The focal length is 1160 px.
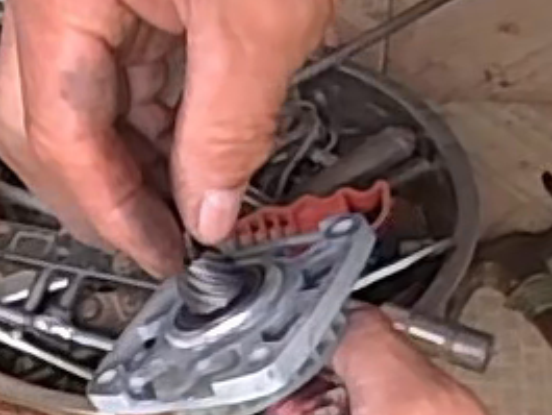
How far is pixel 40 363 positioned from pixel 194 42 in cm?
34.0

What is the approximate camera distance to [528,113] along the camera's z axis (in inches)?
34.20

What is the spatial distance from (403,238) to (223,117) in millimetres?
405

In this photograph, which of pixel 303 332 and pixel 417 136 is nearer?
pixel 303 332

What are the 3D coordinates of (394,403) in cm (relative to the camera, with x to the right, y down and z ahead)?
(2.9, 4.9, 29.6)

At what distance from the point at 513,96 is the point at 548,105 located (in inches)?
0.99

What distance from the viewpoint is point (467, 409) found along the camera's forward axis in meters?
0.295

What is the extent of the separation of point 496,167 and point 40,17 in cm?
60.9

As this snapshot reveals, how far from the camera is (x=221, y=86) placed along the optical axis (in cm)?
26.5

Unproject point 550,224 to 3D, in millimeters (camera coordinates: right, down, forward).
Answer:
(173, 11, 774)

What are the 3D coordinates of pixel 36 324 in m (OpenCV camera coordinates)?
(-0.114, 0.056, 0.548)

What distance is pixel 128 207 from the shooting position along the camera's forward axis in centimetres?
27.0

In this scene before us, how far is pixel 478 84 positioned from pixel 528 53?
51mm

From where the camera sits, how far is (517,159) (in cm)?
82.9

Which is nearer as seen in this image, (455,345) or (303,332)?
(303,332)

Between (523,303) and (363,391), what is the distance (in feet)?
1.415

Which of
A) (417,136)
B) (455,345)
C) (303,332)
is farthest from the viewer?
(417,136)

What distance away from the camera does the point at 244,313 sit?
0.289 m

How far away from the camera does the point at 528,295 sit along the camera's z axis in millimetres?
713

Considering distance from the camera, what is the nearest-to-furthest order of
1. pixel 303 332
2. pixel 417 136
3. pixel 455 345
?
pixel 303 332
pixel 455 345
pixel 417 136

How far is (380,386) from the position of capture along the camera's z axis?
301mm

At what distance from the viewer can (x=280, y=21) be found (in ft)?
0.843
